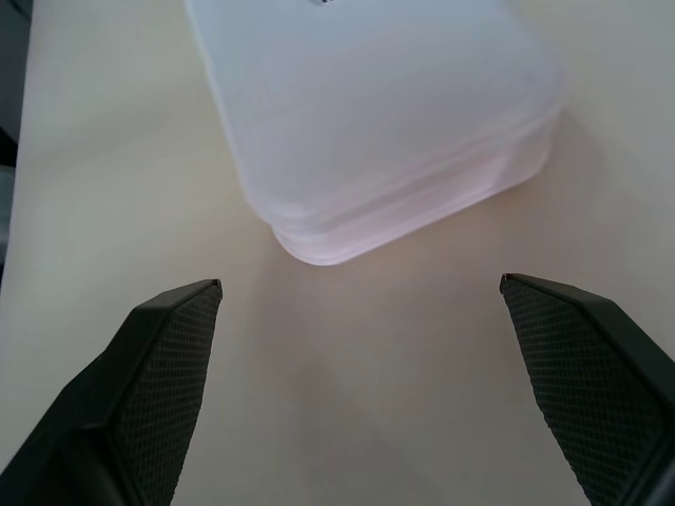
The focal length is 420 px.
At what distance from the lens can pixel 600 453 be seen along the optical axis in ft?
0.22

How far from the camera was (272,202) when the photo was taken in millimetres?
99

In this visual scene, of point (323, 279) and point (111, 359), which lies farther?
point (323, 279)

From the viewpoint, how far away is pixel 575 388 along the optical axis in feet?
0.24

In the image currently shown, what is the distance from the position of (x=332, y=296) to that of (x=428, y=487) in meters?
0.05

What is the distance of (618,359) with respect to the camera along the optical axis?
0.06 meters

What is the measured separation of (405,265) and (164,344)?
0.238 feet

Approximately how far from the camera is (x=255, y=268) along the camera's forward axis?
0.13m

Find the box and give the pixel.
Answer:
[379, 104]

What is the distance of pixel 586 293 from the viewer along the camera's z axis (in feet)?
0.25

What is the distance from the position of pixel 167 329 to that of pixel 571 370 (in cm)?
7.1

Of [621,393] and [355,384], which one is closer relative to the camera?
[621,393]

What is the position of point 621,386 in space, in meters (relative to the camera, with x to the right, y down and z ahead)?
(0.043, 0.020, 0.061)

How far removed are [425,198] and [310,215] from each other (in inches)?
1.29

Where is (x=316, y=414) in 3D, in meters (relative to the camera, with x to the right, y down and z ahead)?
(-0.004, 0.039, 0.099)

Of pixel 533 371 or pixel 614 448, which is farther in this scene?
pixel 533 371

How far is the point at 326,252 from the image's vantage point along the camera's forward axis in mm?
117

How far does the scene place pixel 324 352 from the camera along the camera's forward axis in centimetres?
11.0
